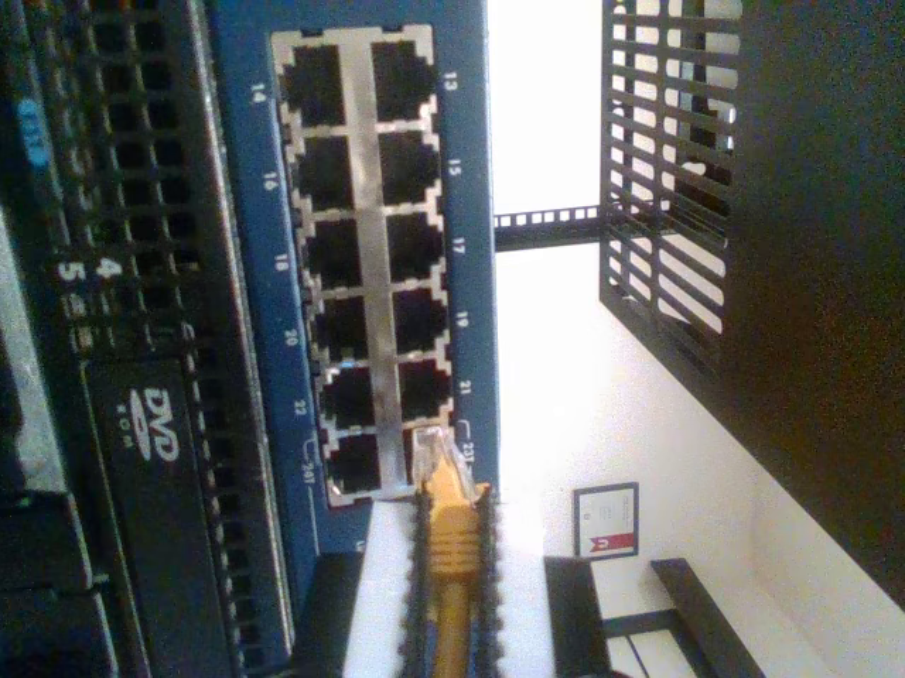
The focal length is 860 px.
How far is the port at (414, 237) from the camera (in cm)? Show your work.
Physical size ≈ 1.2 cm
Opposite edges: (413, 214), (418, 279)
Apparent size = sqrt((418 - 413)^2 + (279 - 214)^2) = 65 px
Depth = focal length * physical size / apparent size = 860 * 1.2 / 65 = 15.9 cm
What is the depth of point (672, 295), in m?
0.50
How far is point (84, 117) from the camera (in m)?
0.13
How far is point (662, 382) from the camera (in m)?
4.45
